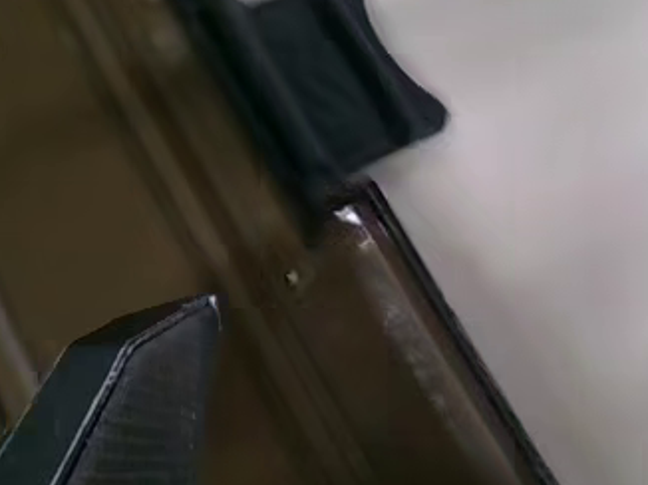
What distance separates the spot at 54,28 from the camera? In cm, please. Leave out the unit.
12.8

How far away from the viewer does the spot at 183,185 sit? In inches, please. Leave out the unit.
4.7

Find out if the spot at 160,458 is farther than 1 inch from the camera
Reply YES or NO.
YES

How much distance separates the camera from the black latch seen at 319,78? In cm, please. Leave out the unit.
12.5

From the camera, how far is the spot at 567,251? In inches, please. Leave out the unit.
4.6

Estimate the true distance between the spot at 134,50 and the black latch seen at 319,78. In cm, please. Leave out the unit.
2.9

